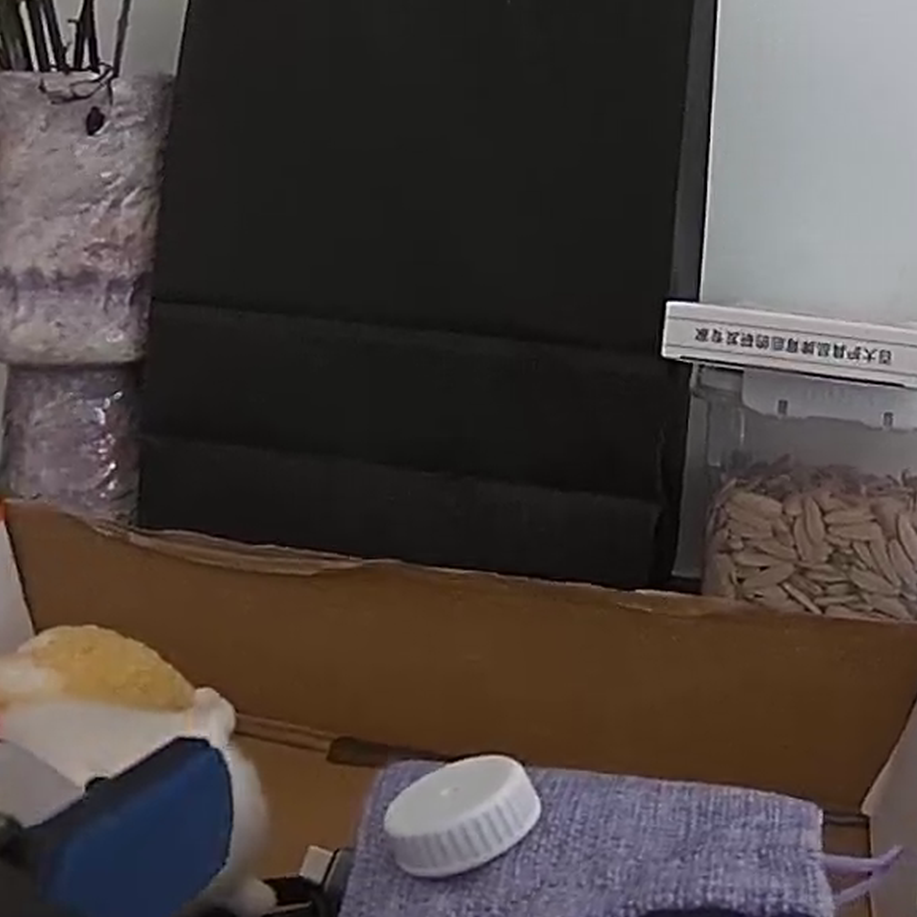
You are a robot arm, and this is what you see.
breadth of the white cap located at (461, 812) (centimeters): 2.9
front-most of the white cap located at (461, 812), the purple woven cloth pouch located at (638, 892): purple woven cloth pouch
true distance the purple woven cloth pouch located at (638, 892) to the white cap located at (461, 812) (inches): 1.8
